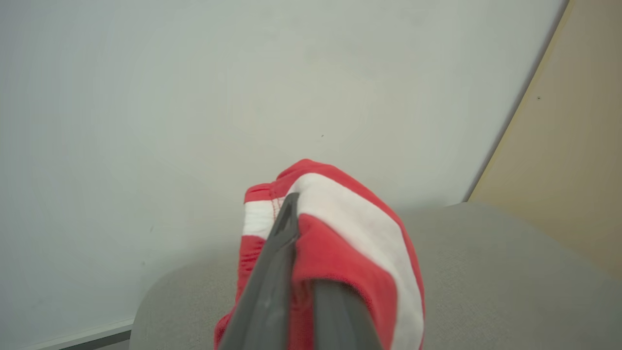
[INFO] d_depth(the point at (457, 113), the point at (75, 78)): 394 mm
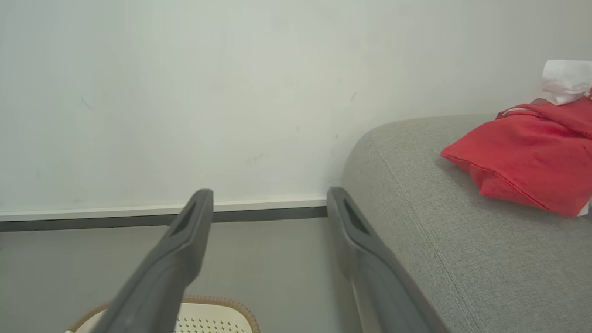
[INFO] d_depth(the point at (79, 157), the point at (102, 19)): 136 mm
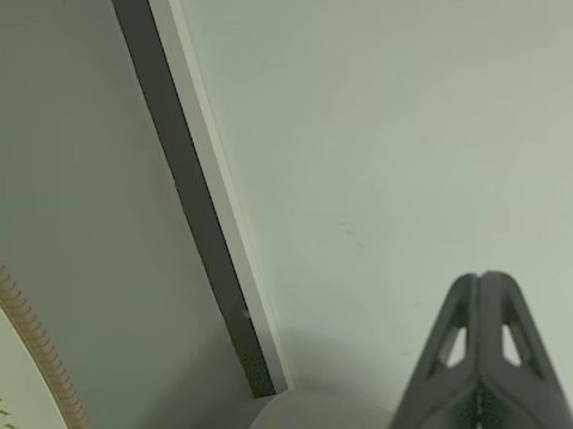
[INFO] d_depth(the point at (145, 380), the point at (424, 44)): 178 mm
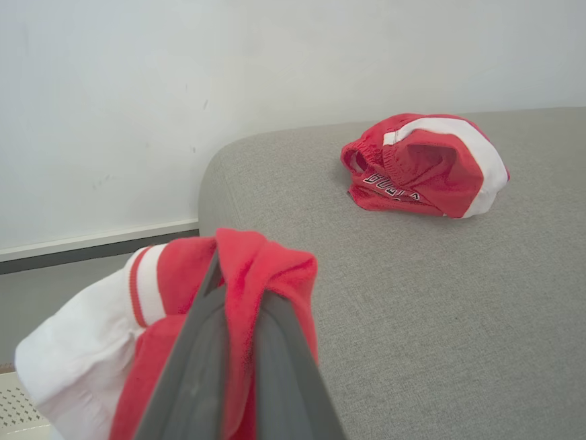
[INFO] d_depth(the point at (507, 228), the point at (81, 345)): 268 mm
